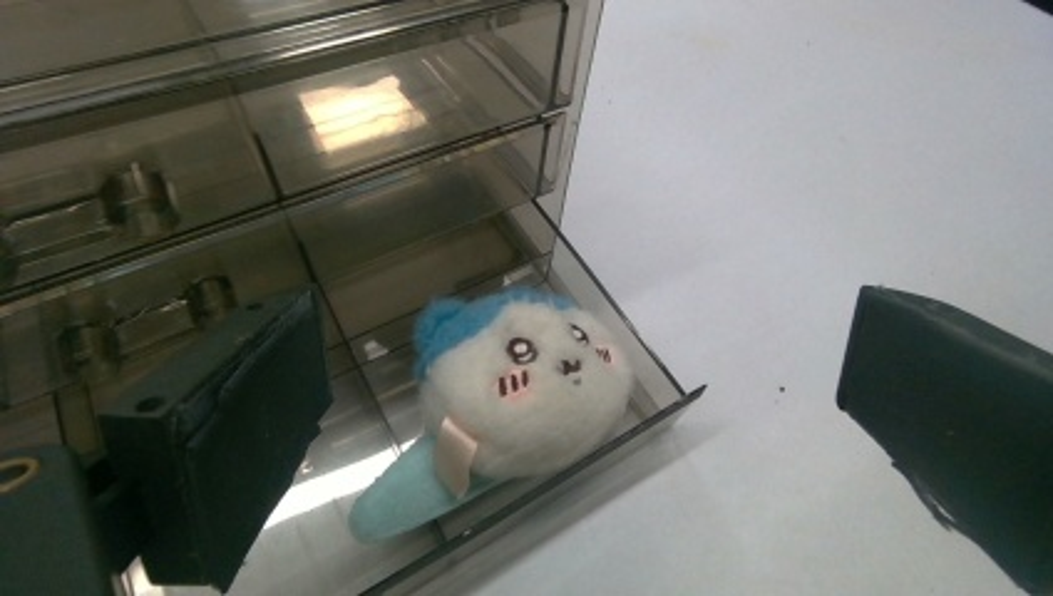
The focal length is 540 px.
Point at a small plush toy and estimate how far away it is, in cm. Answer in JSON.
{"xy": [525, 376], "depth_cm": 13.3}
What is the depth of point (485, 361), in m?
0.13
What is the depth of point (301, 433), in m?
0.08
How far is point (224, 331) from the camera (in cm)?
7.5
